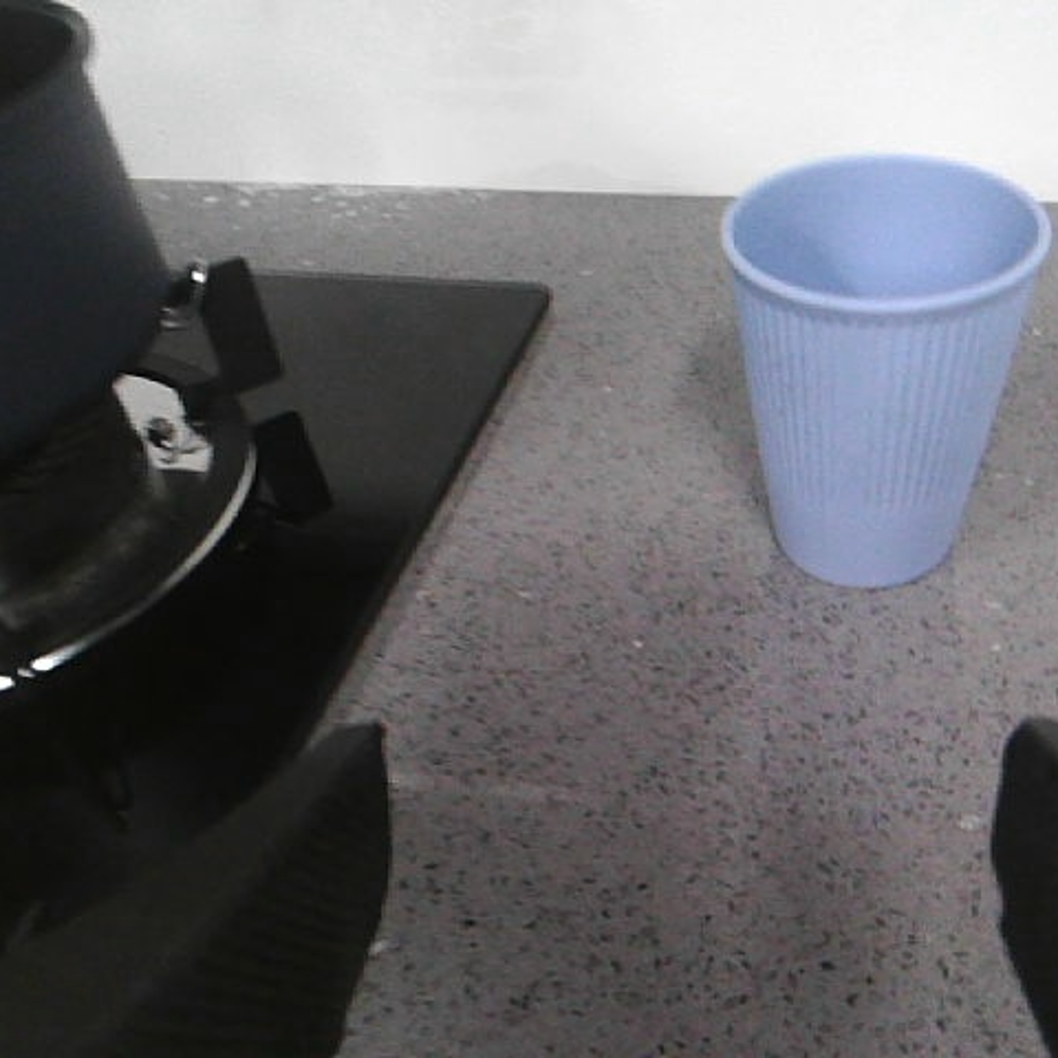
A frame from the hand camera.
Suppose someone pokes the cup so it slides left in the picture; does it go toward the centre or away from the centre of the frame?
toward the centre
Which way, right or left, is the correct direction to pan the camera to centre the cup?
right
